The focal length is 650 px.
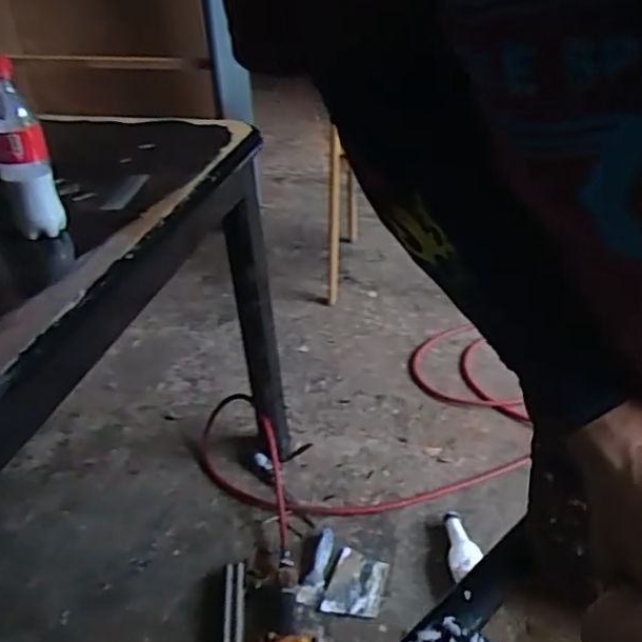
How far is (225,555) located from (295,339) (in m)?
0.715

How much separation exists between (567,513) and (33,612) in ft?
3.486

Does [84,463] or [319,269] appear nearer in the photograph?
[84,463]

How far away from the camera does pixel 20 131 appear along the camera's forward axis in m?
0.690

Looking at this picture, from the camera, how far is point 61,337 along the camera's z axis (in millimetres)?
607

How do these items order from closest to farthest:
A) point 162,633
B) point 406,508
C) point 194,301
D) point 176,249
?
point 176,249
point 162,633
point 406,508
point 194,301

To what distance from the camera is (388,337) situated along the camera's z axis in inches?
73.16

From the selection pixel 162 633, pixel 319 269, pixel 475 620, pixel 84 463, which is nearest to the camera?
pixel 475 620

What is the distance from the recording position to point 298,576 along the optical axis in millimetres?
1202

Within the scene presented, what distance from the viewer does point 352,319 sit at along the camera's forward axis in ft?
6.312

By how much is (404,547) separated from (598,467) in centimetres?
99.5

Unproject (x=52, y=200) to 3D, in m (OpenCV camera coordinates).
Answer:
(-0.302, -0.135, 0.741)

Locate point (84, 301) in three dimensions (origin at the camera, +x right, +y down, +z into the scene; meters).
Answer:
(-0.229, -0.019, 0.639)

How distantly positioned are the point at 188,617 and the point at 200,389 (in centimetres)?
67.9

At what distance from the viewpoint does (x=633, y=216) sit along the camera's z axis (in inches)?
7.84

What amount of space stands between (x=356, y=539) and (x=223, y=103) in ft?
4.976

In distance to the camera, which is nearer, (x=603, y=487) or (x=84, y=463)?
(x=603, y=487)

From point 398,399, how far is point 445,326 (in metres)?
0.341

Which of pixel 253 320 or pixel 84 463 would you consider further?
pixel 84 463

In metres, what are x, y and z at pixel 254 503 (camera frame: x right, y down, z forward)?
(-0.140, 0.384, 1.372)

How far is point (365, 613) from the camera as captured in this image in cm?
115.5

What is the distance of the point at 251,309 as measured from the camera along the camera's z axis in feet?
4.189

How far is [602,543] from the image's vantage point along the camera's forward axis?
0.363 meters
